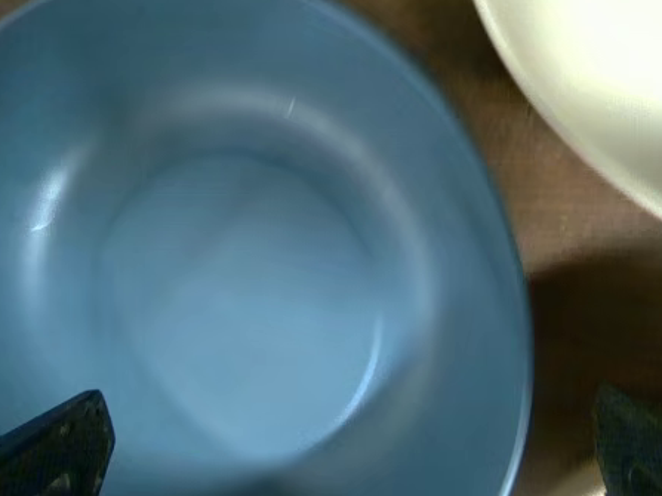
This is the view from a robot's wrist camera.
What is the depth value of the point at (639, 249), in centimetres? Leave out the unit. 14.3
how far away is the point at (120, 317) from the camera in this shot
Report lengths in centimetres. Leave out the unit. 19.3
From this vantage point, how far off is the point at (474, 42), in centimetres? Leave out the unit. 15.2
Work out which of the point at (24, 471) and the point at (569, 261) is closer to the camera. point at (24, 471)
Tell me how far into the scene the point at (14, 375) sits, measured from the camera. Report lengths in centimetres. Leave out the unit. 18.1
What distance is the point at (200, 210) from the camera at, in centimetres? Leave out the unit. 18.2
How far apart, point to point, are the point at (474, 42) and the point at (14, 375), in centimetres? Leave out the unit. 20.2
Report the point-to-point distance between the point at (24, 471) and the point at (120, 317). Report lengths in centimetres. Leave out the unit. 12.7
